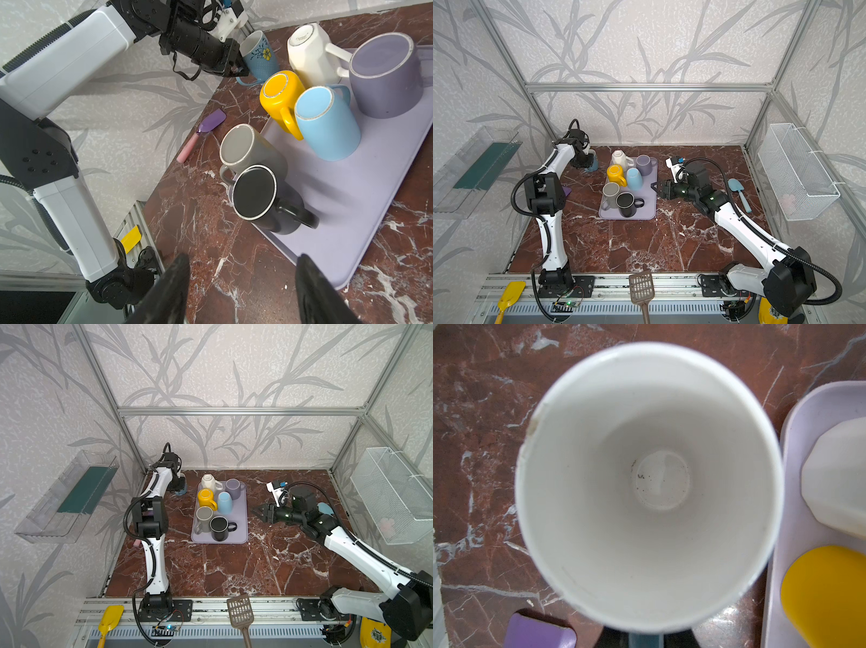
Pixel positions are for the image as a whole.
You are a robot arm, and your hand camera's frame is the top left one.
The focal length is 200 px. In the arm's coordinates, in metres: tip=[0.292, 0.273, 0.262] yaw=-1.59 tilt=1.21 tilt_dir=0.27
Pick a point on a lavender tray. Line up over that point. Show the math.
Lavender tray: at (363, 214)
Going straight down, the gripper lands at: (358, 290)
Gap right in the image: about 0.035 m
Gap up in the image: about 0.083 m
Image right, in the arm's axes = (cos(yaw), sin(yaw)) = (cos(-1.59), sin(-1.59)) = (-0.019, -1.000)
Image up, in the arm's axes = (-sin(yaw), cos(yaw)) = (1.000, -0.019)
Move = gap right * image right + gap up * image up = 0.035 * (-0.019, -1.000) + 0.083 * (1.000, -0.019) = (0.082, -0.037) m
New position = tip + move = (0.292, 0.273) + (0.082, -0.037) = (0.374, 0.236) m
Length of the move = sqrt(0.082^2 + (-0.037)^2) = 0.090 m
Lined up before the move (within 0.02 m)? 0.090 >= 0.02, so no
